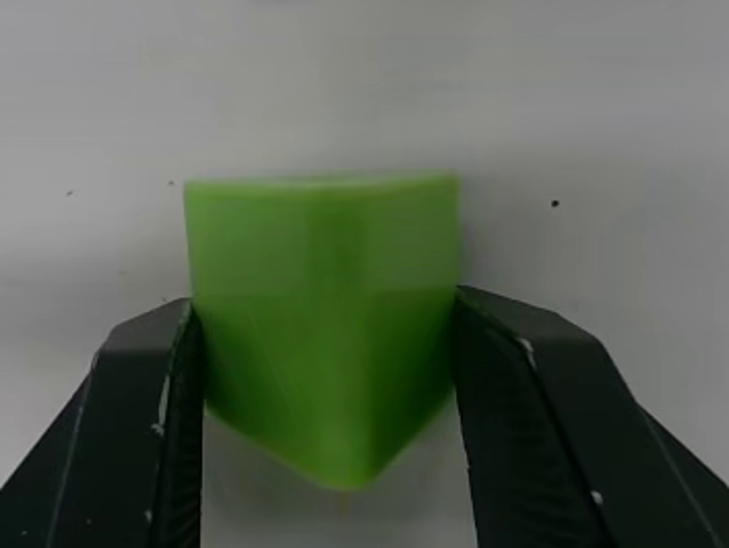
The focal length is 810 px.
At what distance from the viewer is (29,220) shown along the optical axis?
9.7 centimetres

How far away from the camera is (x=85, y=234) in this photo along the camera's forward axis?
0.10m

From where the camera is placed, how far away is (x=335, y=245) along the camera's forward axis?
79 mm

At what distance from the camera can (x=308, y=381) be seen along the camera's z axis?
84mm

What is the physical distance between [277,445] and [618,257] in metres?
0.05

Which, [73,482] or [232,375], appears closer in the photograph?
[73,482]

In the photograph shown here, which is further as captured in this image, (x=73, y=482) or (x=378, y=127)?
(x=378, y=127)

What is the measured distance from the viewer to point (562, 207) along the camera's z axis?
0.333 ft

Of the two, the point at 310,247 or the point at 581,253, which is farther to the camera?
the point at 581,253

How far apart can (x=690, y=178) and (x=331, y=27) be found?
0.155 ft

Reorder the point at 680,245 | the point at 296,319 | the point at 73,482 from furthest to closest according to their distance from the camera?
the point at 680,245 > the point at 296,319 > the point at 73,482

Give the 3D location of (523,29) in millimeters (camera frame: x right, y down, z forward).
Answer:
(19, -30, 101)

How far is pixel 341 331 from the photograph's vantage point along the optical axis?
8.2 cm

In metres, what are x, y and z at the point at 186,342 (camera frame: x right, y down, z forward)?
(-0.018, 0.007, 0.080)

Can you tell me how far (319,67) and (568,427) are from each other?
53 mm

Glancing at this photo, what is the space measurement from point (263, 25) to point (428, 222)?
3.3 centimetres

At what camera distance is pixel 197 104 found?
0.321ft

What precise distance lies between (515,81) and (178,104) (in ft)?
0.14

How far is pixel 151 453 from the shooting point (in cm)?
6.4

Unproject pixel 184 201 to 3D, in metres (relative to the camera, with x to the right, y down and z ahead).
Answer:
(-0.022, -0.009, 0.098)

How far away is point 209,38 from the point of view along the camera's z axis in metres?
0.10

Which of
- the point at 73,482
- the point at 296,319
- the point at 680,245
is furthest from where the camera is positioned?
the point at 680,245
